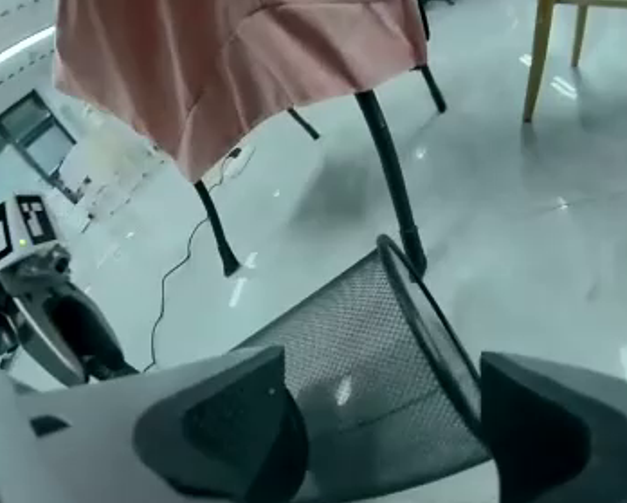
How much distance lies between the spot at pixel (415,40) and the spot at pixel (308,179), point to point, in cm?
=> I get 53.6 cm.
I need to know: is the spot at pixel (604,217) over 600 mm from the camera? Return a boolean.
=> false
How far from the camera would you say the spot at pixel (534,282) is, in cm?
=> Somewhere near 29.3 cm.
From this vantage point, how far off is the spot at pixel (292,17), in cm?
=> Approximately 22.1 cm.
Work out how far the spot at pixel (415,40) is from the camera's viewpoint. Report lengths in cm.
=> I'd estimate 29.4 cm.
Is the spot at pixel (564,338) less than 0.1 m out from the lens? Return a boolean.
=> false
